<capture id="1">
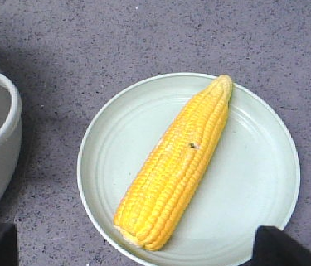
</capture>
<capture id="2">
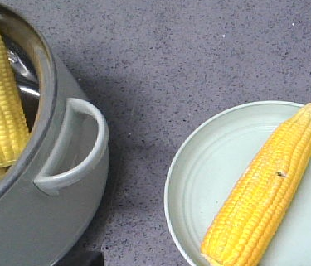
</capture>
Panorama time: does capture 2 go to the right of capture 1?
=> no
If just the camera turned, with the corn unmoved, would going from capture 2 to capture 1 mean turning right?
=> yes
